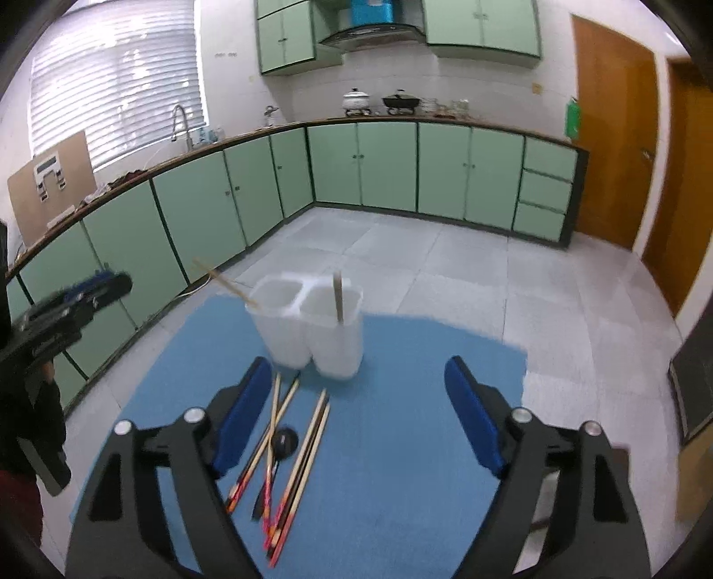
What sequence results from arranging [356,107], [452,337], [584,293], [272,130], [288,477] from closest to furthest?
[288,477] < [452,337] < [584,293] < [272,130] < [356,107]

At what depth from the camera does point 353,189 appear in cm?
213.5

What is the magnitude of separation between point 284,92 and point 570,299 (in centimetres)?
302.0

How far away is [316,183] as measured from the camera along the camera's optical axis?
2254 millimetres

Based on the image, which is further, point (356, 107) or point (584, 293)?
point (356, 107)

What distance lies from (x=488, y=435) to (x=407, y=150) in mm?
1989

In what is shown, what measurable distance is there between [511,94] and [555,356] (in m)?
1.957

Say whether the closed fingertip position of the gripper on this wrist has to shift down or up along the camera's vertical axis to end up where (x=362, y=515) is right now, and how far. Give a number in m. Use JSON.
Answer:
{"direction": "down", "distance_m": 0.214}

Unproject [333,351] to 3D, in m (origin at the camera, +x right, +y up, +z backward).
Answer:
(-0.032, -0.075, -0.339)

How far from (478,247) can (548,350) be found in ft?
2.863

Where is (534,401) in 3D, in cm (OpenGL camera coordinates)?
(64.7, -40.7, -80.0)

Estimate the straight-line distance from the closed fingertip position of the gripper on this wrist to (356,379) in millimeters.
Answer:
270

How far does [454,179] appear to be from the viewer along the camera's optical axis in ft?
5.617

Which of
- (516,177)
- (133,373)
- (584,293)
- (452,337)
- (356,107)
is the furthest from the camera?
(356,107)

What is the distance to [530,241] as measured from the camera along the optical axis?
66.39 inches

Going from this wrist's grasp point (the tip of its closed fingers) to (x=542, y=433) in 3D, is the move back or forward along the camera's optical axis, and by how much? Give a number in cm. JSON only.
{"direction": "back", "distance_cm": 6.8}

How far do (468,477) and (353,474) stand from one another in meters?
0.140

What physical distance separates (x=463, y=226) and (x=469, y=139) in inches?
25.99

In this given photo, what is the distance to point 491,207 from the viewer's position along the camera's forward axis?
1.691 metres

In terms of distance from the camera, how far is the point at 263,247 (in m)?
1.839

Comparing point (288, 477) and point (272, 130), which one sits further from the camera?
point (272, 130)

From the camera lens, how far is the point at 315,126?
1.908m

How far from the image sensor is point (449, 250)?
1.634 m

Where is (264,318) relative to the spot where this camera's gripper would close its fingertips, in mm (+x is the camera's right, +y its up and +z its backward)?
(-120, 3, -200)

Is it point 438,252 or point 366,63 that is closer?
point 438,252

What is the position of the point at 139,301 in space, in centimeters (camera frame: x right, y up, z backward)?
(-119.2, -5.4, -113.5)

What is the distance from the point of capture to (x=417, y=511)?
229 millimetres
